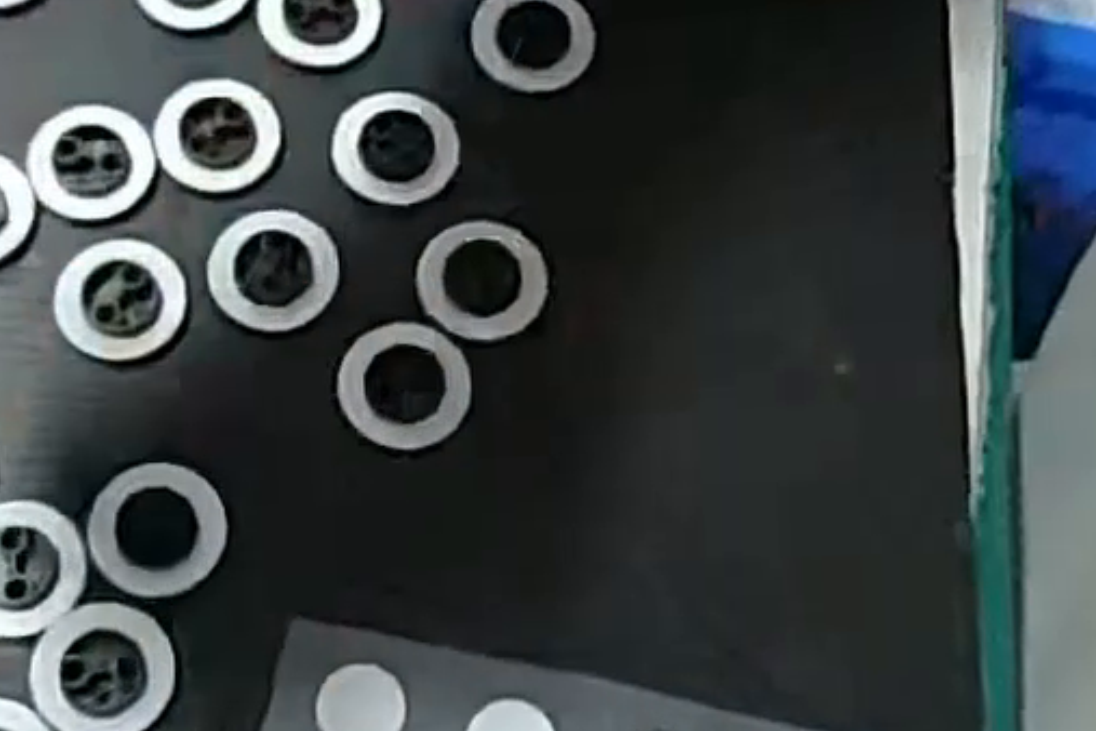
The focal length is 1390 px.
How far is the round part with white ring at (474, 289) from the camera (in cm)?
30.7
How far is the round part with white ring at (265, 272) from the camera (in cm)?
30.7
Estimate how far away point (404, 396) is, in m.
0.297
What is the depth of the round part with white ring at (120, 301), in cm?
30.4
